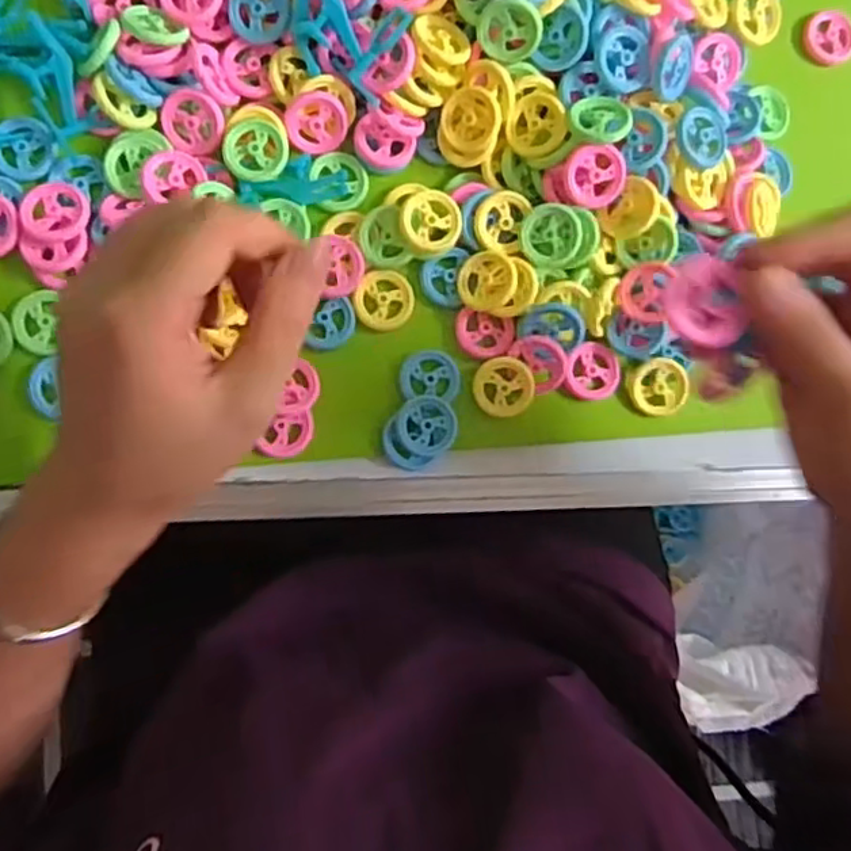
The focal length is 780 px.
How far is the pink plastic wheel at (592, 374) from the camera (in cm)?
40.2
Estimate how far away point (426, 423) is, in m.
0.379
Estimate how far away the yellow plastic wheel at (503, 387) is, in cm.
38.8
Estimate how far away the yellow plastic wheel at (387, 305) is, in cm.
38.4
